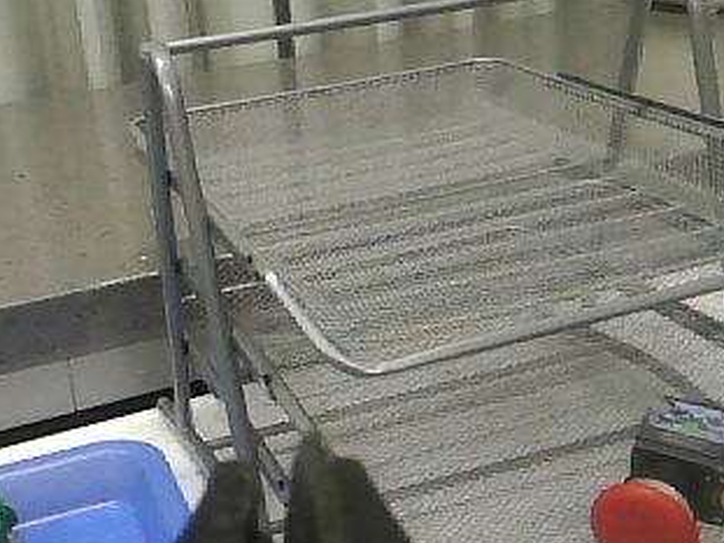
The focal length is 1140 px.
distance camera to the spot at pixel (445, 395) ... 70 centimetres.
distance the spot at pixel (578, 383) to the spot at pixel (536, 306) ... 23 centimetres.
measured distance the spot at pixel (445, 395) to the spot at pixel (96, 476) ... 22 centimetres.
